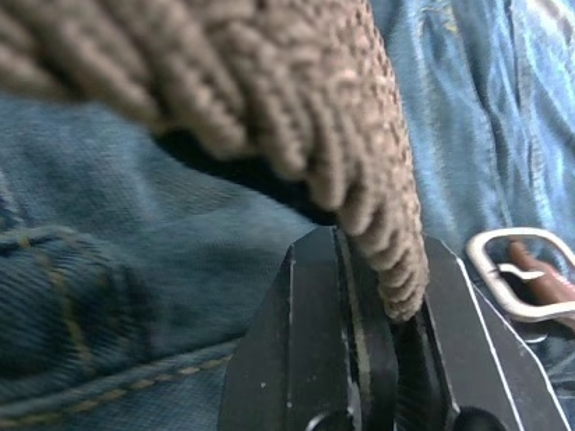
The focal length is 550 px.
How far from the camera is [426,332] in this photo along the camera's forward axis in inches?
2.53

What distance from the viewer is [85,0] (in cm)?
3.9

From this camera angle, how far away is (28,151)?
0.366 feet

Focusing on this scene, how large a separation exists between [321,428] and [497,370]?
0.83 inches

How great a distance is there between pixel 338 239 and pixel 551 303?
145 millimetres

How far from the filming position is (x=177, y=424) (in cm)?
9.6

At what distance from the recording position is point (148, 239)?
0.374ft

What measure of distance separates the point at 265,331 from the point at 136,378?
0.040 m

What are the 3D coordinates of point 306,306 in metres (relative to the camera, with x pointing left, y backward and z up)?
(-0.002, -0.067, -0.011)

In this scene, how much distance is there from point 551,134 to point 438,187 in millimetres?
158

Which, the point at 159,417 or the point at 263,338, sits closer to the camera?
the point at 263,338

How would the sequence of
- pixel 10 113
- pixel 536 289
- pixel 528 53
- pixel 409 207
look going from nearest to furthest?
pixel 409 207, pixel 10 113, pixel 536 289, pixel 528 53

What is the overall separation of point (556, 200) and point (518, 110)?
0.055 m

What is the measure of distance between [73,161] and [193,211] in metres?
0.027

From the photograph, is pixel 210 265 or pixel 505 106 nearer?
pixel 210 265

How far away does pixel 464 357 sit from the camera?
0.198 feet

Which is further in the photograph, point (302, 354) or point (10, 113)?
point (10, 113)

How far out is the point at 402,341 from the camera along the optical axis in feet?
0.220

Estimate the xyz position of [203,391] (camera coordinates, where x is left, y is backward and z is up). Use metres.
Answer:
(0.015, -0.100, -0.032)

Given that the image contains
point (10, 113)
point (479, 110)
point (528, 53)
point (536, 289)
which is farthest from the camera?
point (528, 53)

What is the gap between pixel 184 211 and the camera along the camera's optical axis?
0.407ft

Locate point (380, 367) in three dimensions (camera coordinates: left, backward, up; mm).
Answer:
(-10, -61, -17)

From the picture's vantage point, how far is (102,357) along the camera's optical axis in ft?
0.307
